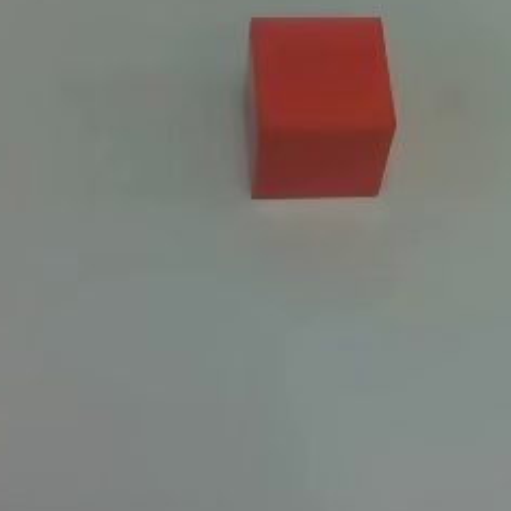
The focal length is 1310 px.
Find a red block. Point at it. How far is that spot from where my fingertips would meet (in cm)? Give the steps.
Where the fingertips would meet: pixel (403, 506), depth ≈ 12.4 cm
Red block: pixel (319, 70), depth ≈ 37.8 cm
Forward = object depth − fingertip depth = 37.8 − 12.4 = 25.4 cm
Right of the fingertips ≈ -1.7 cm
Down from the fingertips ≈ -6.3 cm
Straight-line distance = √(forward² + right² + down²) = √(25.4² + (-1.7)² + (-6.3)²) = 26.2 cm
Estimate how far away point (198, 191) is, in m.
0.40
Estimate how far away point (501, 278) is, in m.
0.40
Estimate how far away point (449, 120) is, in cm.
43.0
